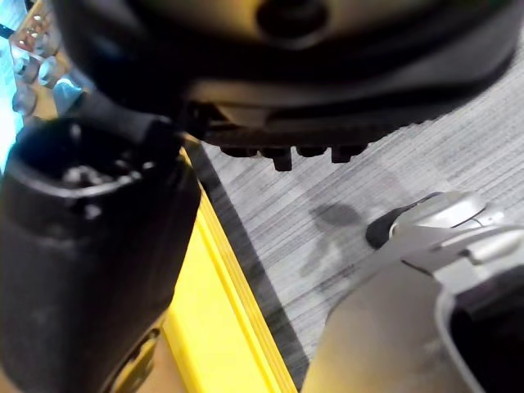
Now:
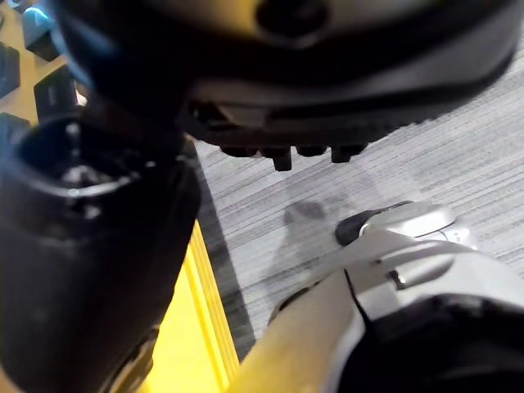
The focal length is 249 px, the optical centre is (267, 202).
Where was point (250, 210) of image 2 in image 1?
[278, 227]
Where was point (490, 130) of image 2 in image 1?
[509, 104]
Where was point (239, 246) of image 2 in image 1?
[274, 264]
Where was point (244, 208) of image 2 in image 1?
[272, 226]
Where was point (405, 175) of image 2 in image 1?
[428, 167]
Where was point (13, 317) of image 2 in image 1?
on the gripper
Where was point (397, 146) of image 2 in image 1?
[413, 140]
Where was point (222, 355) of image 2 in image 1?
[274, 375]
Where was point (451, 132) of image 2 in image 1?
[468, 114]
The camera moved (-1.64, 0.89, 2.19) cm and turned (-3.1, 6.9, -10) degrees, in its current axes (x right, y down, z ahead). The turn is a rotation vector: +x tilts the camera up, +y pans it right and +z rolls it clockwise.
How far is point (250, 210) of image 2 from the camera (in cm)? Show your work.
Same point in image 1: (278, 227)
Lens distortion: small
Corrected for the turn = (278, 227) rotated by (3.1, -6.9, 10) degrees = (245, 212)
Parallax in x = 245 - 250 = -5 px, too small to triangulate
Estimated depth ≈ 71.3 cm
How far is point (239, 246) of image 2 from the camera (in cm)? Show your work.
Same point in image 1: (274, 264)
Lens distortion: small
Corrected for the turn = (274, 264) rotated by (3.1, -6.9, 10) degrees = (235, 248)
Parallax in x = 235 - 239 = -4 px, too small to triangulate
Estimated depth ≈ 71.2 cm
